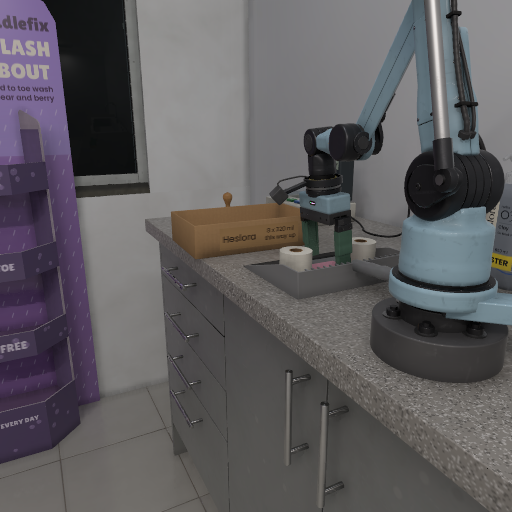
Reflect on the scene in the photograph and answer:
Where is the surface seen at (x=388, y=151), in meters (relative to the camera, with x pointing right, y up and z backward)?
(0.383, 0.302, -1.272)

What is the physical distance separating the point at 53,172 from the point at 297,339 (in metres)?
1.426

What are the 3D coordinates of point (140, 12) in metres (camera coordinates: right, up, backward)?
(-0.449, 0.947, -1.713)

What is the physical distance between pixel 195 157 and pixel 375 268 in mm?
1396

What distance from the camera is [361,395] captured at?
0.511 metres

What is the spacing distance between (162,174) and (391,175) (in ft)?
3.354

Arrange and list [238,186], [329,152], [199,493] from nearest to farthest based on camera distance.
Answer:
[329,152], [199,493], [238,186]

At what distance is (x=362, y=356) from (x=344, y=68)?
112.0 centimetres

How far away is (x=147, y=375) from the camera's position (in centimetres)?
210.5

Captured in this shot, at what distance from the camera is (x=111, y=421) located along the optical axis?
1.865m

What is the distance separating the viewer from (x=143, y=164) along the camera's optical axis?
1878 millimetres

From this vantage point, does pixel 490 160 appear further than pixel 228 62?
No

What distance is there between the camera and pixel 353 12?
1326 mm

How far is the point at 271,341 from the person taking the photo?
0.795m

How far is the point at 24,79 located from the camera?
158.0cm

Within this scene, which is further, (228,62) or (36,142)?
(228,62)

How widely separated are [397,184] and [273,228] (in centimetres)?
45.3

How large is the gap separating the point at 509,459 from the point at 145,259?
5.721 feet

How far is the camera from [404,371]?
0.510m

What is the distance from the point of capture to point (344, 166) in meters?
1.277

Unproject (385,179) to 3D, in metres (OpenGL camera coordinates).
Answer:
(0.381, 0.225, -1.298)

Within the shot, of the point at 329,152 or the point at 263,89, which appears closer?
the point at 329,152

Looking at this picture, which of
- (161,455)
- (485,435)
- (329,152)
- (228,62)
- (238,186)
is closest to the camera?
(485,435)
